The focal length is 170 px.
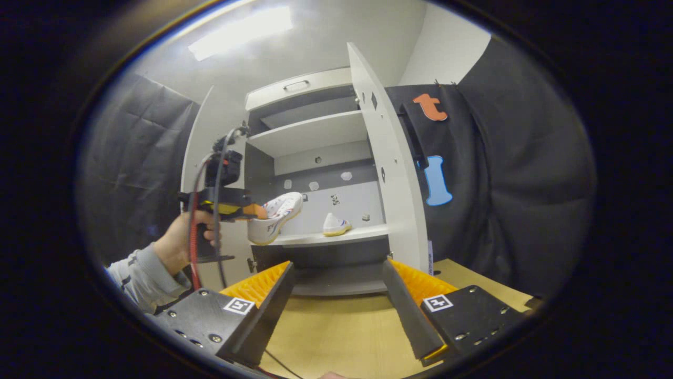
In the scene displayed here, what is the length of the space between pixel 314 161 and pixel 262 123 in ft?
1.184

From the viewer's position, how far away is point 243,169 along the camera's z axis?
0.570 m

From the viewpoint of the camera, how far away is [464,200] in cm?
77.4

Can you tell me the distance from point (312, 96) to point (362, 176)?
0.475 meters

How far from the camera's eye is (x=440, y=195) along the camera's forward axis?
0.816 meters

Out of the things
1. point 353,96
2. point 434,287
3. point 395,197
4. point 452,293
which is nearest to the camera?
point 452,293

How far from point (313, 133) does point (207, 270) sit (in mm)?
688

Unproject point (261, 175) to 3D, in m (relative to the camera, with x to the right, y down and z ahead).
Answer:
(-0.345, -0.092, 0.709)

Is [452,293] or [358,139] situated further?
[358,139]

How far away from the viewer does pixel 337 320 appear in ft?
1.308

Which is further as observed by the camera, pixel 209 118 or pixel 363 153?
pixel 363 153

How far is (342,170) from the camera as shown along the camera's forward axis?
31.31 inches

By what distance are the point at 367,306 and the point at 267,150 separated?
0.885 meters

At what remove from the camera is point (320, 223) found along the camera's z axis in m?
0.783

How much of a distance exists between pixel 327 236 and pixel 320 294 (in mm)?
217

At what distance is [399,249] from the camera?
33.2cm

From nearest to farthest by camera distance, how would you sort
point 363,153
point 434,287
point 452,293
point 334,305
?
point 452,293, point 434,287, point 334,305, point 363,153

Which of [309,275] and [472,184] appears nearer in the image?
[309,275]

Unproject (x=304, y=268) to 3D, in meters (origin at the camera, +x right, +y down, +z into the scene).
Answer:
(-0.153, 0.400, 0.711)

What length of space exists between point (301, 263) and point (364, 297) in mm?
355

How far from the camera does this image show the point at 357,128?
0.669 metres

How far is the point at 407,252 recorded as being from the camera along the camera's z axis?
0.894 feet

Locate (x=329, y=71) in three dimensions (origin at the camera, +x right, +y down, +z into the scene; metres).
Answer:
(-0.036, -0.637, 0.586)
